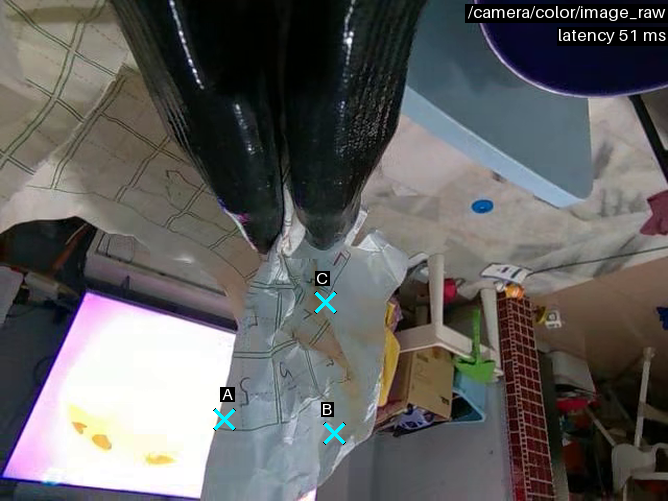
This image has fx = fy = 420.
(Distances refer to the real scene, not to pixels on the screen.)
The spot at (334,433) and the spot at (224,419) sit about 43 mm from each other.
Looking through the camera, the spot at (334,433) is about 125 mm away.
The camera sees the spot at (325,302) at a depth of 125 mm.
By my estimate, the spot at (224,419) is 94 mm from the camera.
